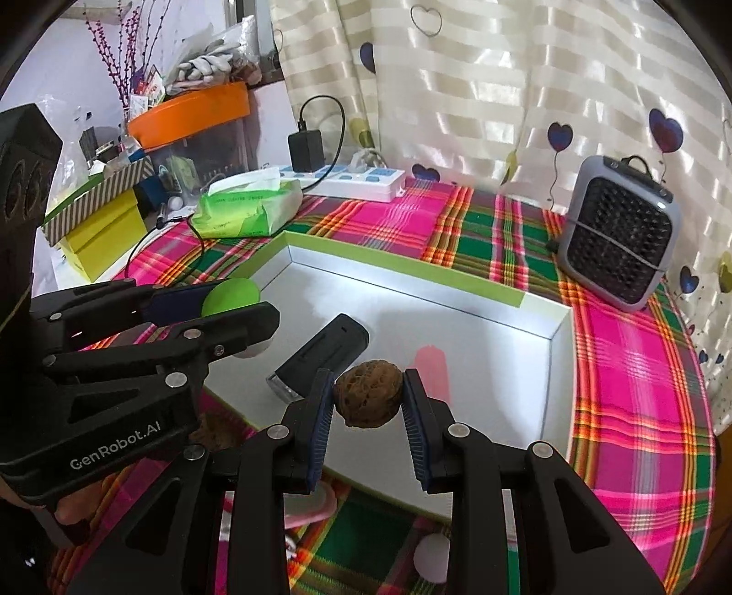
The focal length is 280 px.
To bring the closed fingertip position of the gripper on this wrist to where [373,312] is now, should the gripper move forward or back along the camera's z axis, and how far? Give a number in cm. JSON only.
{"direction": "forward", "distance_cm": 8.1}

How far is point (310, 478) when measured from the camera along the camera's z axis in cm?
6.7

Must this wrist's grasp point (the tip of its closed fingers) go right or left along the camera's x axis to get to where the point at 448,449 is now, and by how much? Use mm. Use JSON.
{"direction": "right", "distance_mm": 24}

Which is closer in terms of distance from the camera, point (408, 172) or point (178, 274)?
point (178, 274)

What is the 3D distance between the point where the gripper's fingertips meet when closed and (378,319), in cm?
8.2

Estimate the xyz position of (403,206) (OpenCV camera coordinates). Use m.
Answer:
(0.050, -0.130, 0.348)

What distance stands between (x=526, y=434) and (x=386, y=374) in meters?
0.103

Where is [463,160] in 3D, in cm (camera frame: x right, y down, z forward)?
(15.1, -22.2, 36.9)

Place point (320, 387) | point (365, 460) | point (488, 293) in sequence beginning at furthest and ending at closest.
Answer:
1. point (488, 293)
2. point (365, 460)
3. point (320, 387)

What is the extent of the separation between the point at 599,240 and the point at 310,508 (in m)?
0.295

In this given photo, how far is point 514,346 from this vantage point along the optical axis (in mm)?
179

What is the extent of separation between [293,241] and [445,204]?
8.62 inches

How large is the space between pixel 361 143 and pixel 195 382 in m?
0.447

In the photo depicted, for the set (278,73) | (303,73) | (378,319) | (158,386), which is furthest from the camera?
(278,73)

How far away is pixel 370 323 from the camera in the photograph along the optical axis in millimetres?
203

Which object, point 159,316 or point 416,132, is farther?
point 416,132

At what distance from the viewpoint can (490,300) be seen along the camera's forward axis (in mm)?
187

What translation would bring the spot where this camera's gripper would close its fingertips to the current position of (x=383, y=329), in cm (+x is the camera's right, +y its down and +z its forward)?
(1.2, -2.0, 7.0)

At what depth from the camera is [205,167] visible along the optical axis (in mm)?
433

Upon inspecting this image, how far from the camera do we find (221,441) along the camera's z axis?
0.126 metres

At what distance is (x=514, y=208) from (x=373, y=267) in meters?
0.271

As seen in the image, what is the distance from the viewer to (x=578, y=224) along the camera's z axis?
0.196 m

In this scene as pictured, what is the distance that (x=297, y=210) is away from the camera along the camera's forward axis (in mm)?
330

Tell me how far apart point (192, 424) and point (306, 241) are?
0.631ft

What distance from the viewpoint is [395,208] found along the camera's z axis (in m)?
0.344

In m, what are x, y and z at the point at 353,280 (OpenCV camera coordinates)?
(-0.009, -0.022, 0.237)

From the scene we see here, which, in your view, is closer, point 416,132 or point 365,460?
point 365,460
